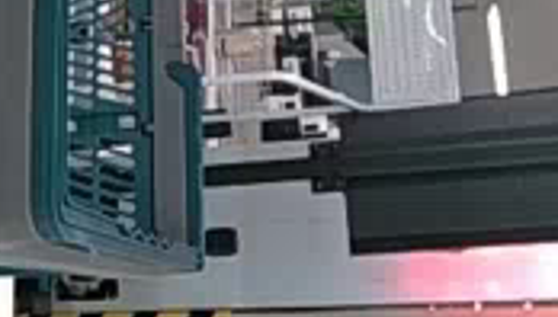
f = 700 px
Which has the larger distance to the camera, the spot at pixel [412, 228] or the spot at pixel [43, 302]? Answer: spot at pixel [43, 302]
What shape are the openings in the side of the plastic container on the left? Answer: Narrow, elongated slots
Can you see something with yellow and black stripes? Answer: Yes, there is a yellow and black striped strip along the bottom edge.
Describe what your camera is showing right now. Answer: A blurry, tilted view shows a teal and grey slatted plastic container on the left, with pale and dark surfaces, a white bar and a pinkish-red glow on the right.
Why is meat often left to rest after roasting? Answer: So it keeps its juices
